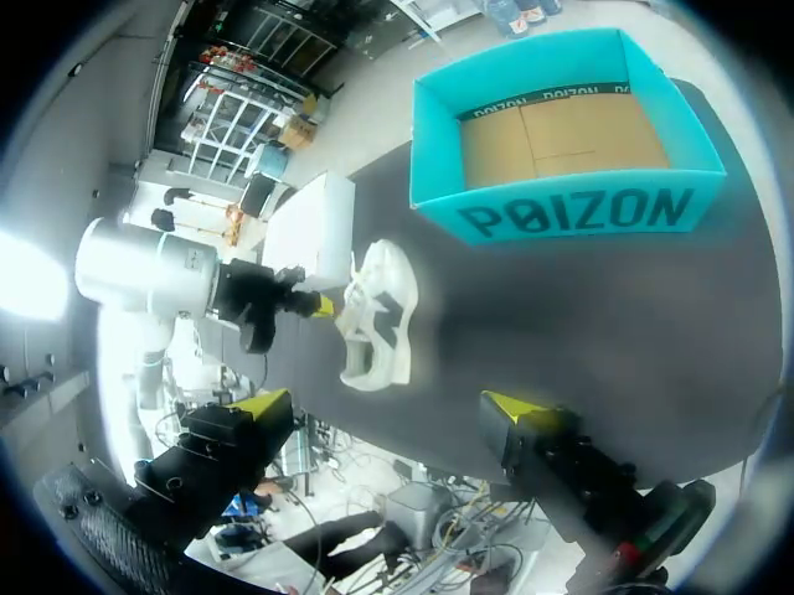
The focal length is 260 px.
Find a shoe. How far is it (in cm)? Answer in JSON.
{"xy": [381, 294], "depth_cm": 46.9}
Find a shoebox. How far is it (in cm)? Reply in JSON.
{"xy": [555, 135], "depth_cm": 31.3}
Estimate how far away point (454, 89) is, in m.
0.36
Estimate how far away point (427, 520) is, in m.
0.85
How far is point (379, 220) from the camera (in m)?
0.59
